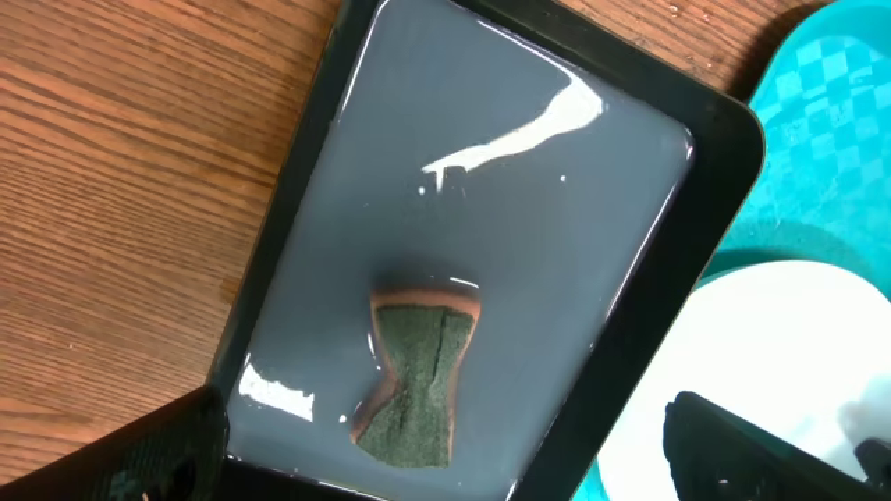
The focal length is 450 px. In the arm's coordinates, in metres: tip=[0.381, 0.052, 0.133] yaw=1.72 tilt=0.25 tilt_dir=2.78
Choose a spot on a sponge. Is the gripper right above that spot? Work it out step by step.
Sponge: at (425, 319)
Going straight down, the gripper lands at: (412, 254)
Offset right in the picture ≈ 0.004 m
Offset up in the picture ≈ -0.025 m
Picture right, in the arm's axes = (cos(yaw), sin(yaw)) = (cos(1.72), sin(1.72)) = (-0.149, 0.989)
Picture up, in the arm's axes = (-sin(yaw), cos(yaw)) = (-0.989, -0.149)
Move = offset right × picture right + offset up × picture up = 0.004 × (-0.149, 0.989) + (-0.025) × (-0.989, -0.149) = (0.024, 0.008) m
New position = tip + move = (0.381, 0.052) + (0.024, 0.008) = (0.405, 0.060) m
Distance to move = √(0.024² + 0.008²) = 0.025 m
Lined up (within 0.02 m)? 0.025 ≥ 0.02, so no
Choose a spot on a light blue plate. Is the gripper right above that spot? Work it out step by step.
Light blue plate: at (815, 215)
Going straight down, the gripper lands at: (412, 254)
Offset right in the picture ≈ 0.223 m
Offset up in the picture ≈ 0.017 m
Picture right, in the arm's axes = (cos(yaw), sin(yaw)) = (cos(1.72), sin(1.72)) = (-0.149, 0.989)
Picture up, in the arm's axes = (-sin(yaw), cos(yaw)) = (-0.989, -0.149)
Move = offset right × picture right + offset up × picture up = 0.223 × (-0.149, 0.989) + 0.017 × (-0.989, -0.149) = (-0.050, 0.218) m
New position = tip + move = (0.381, 0.052) + (-0.050, 0.218) = (0.331, 0.270) m
Distance to move = √((-0.050)² + 0.218²) = 0.224 m
Lined up (within 0.02 m)? 0.224 ≥ 0.02, so no
